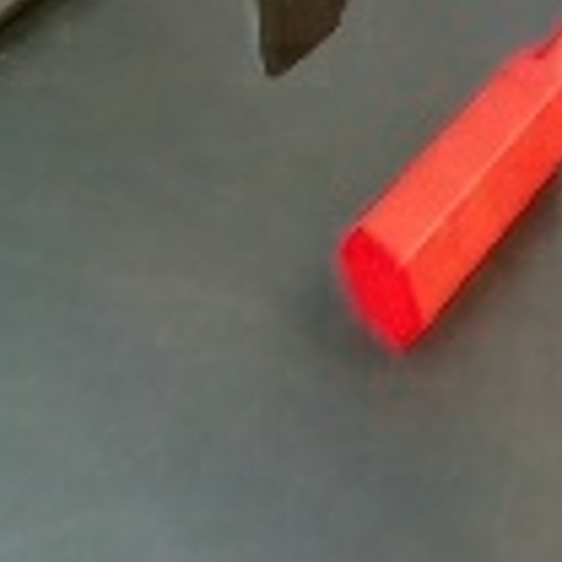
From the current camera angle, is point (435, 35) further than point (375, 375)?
Yes

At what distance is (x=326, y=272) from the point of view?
18.3 cm

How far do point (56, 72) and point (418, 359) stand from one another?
0.112m

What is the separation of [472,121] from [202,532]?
0.082m

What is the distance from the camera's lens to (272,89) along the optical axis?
0.706 feet

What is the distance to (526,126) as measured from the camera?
17.2cm

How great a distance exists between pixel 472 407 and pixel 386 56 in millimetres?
84

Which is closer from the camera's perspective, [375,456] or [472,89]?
[375,456]

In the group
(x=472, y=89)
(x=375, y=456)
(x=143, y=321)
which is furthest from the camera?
(x=472, y=89)

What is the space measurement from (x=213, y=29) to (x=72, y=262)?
0.216 ft

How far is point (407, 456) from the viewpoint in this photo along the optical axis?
15.8 centimetres

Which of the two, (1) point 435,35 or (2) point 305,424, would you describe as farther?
(1) point 435,35

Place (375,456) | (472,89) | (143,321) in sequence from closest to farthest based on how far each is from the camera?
1. (375,456)
2. (143,321)
3. (472,89)

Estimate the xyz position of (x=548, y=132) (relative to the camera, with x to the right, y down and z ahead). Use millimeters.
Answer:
(57, -24, 177)

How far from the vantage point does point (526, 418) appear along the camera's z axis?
0.524 feet

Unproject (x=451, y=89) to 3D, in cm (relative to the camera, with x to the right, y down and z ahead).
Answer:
(4.3, -3.6, 21.0)

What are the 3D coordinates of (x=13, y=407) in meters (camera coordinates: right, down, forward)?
(-0.051, 0.019, 0.173)

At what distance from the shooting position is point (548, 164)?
17.9 centimetres

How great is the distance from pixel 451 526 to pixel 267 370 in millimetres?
44

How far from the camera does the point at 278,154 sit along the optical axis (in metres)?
0.203

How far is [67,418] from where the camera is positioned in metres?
0.170

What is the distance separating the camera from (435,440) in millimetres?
159

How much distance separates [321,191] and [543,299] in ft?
0.176
